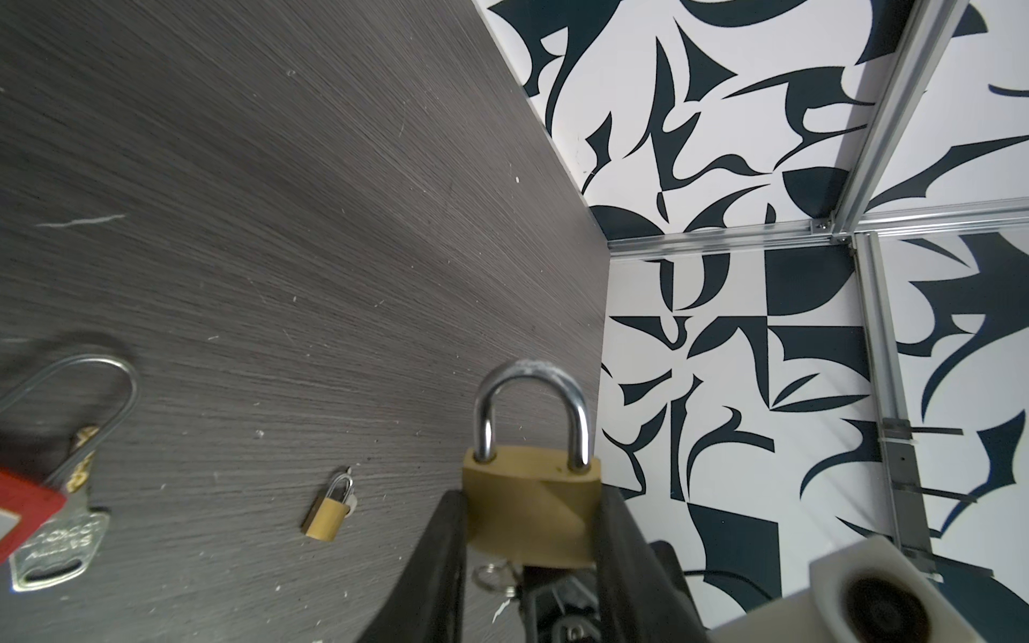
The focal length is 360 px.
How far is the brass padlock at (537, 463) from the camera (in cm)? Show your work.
Real size ≈ 3.4 cm
Edges: (465, 456), (600, 470)
Size in pixels = sqrt((600 - 465)^2 + (470 - 456)^2) = 136 px
Depth = focal length * real size / size in pixels = 360 * 3.4 / 136 = 9.0 cm
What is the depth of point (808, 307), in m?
0.651
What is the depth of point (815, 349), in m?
0.625
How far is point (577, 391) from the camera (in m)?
0.084
